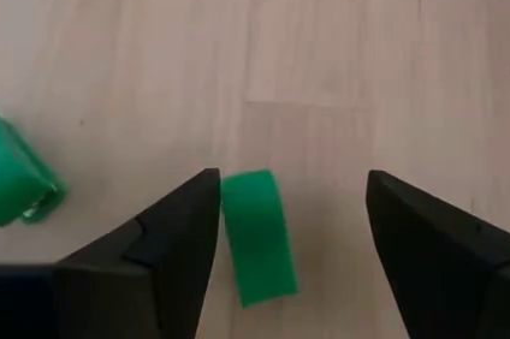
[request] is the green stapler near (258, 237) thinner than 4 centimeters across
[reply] yes
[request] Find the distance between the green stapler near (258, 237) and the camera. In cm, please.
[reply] 11.1 centimeters
